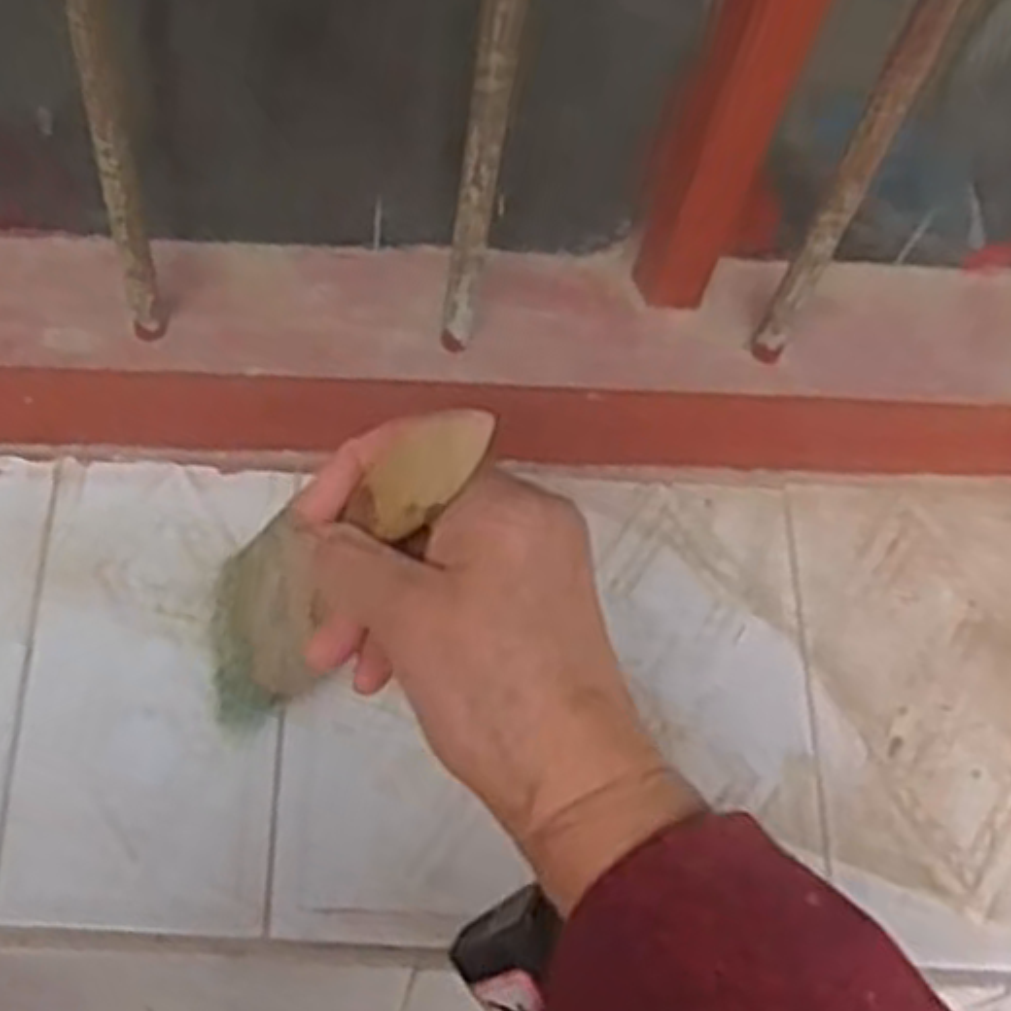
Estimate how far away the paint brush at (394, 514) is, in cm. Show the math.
Edge pixels: (467, 409), (227, 727)
True span across the line of sight: about 12.5 cm
Apparent span = sqrt((467 - 227)^2 + (727 - 409)^2) = 398 px
Focal length: about 1320 px
Distance from the camera = focal length * true span / apparent span = 1320 * 12.5 / 398 = 41.5 cm
